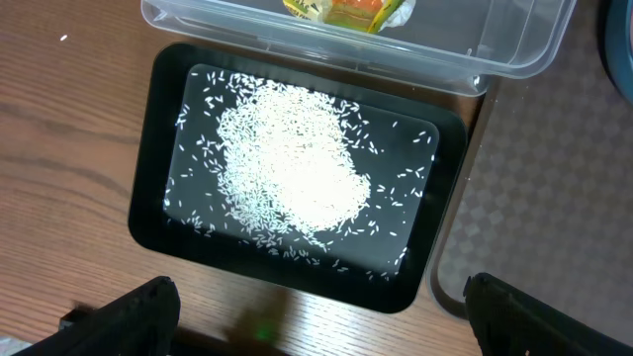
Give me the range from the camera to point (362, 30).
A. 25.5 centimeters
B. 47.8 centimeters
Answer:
A
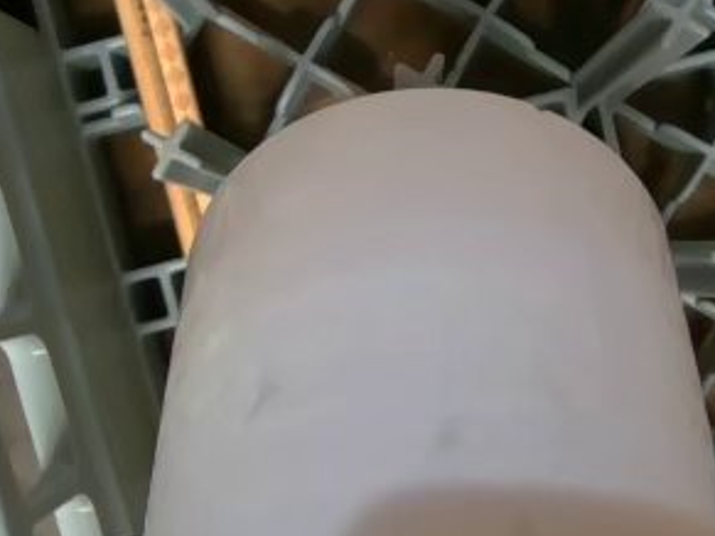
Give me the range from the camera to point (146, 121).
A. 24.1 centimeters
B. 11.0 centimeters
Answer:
A
